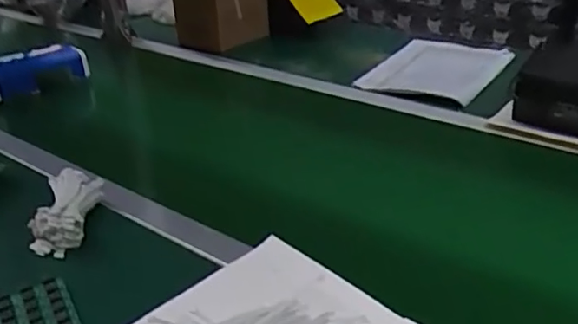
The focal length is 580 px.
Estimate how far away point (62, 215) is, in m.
0.62
